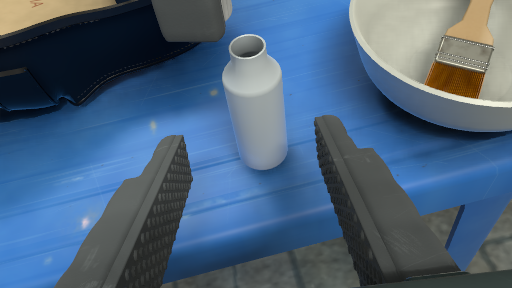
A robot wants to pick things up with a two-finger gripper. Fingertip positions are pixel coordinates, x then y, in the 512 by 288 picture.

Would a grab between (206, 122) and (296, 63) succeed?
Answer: Yes

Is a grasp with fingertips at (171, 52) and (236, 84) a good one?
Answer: No

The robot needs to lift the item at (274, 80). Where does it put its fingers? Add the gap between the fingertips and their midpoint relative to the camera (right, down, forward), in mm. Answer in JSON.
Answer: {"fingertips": [[220, 75], [293, 113]], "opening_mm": 50, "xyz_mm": [0, -27, 233]}

